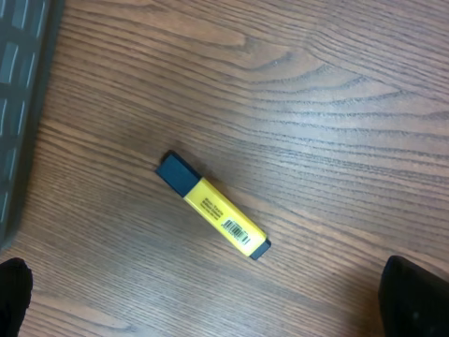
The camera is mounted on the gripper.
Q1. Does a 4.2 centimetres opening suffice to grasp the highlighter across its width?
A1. Yes.

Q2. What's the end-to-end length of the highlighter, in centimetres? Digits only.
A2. 11

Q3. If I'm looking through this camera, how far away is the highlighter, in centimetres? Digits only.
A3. 25

